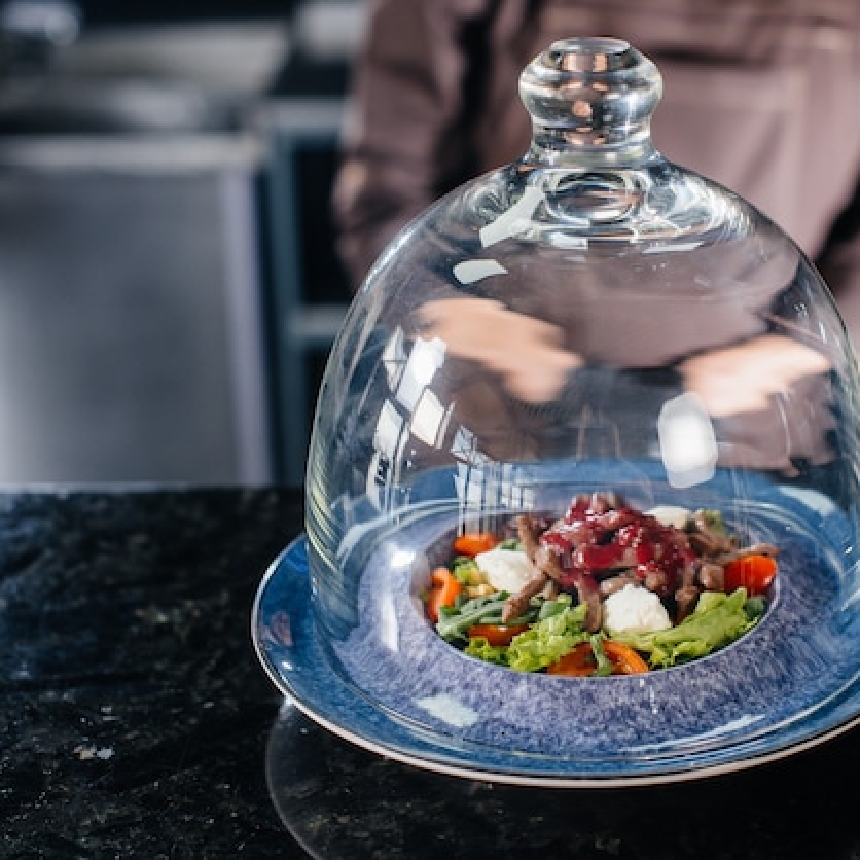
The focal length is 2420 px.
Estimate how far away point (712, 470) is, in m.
1.03
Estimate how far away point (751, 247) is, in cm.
106.1
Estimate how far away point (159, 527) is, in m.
1.24
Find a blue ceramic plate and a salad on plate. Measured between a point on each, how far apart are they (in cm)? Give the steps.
Blue ceramic plate: pixel (572, 754), depth ≈ 96.7 cm
Salad on plate: pixel (601, 587), depth ≈ 101.4 cm
Offset in the image plane ≈ 6.5 cm
Depth offset = 101.4 − 96.7 = 4.7 cm
Distance = √(offset in the image plane² + depth offset²) = √(6.5² + 4.7²) = 8.0 cm
